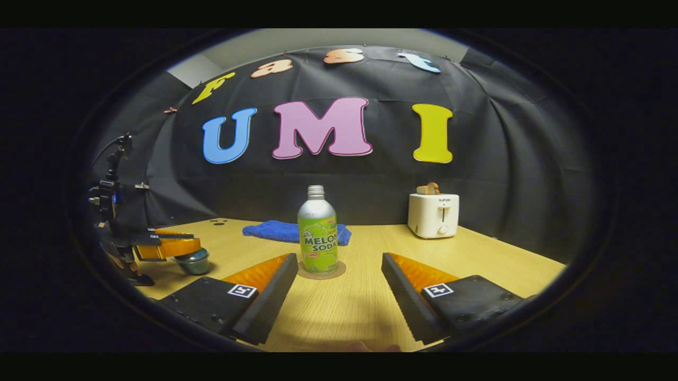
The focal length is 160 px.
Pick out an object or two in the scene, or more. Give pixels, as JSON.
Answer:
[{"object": "water bottle", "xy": [318, 233]}]

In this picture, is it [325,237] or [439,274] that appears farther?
[325,237]

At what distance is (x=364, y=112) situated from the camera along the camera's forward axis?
475mm

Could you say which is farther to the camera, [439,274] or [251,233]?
[251,233]

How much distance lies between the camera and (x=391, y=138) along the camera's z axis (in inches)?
19.58

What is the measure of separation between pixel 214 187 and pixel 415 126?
3.062ft

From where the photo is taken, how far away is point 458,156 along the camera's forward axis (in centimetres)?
47.9

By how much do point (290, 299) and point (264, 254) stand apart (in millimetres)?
184

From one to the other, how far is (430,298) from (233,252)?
40.3 cm

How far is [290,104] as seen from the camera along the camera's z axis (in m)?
0.470

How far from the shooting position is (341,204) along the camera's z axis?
1.901ft

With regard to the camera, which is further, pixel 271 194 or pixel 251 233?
pixel 271 194

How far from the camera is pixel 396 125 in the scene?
480mm

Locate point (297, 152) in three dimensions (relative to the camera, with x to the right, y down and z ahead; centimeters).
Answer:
(-14.8, -20.4, 53.0)

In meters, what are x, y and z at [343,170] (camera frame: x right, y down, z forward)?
(0.014, -0.129, 0.543)

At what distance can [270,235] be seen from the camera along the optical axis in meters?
0.427

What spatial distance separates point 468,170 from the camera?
0.488 m

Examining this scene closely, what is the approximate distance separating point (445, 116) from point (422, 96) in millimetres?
133
